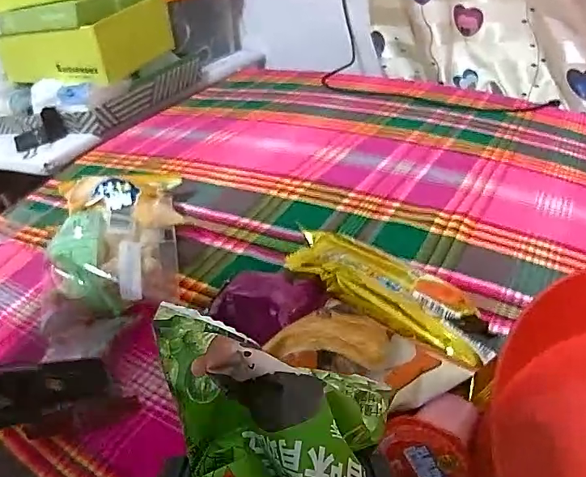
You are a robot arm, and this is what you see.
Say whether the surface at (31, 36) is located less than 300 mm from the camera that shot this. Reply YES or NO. NO.
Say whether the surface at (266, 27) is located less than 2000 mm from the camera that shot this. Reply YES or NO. YES.
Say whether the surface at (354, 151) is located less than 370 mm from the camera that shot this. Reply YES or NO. NO.
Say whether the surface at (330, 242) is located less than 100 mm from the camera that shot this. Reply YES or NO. NO.
